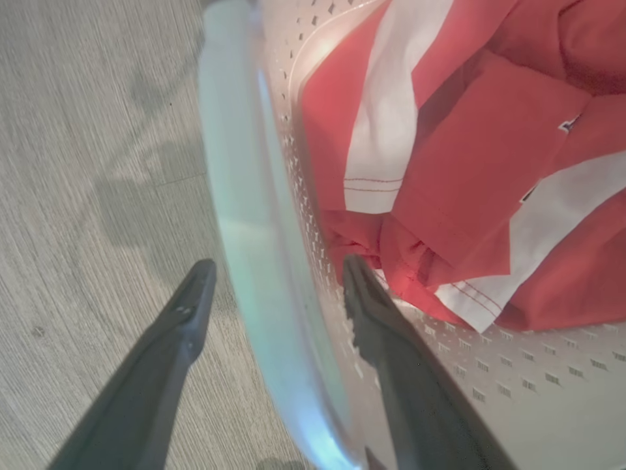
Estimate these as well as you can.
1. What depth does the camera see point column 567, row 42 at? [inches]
5.8 inches.
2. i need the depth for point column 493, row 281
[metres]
0.177 metres.
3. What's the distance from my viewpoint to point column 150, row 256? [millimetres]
218 millimetres.
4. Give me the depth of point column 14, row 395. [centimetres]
23.5 centimetres.
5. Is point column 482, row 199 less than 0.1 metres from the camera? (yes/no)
No.
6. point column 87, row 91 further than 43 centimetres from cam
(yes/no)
No.
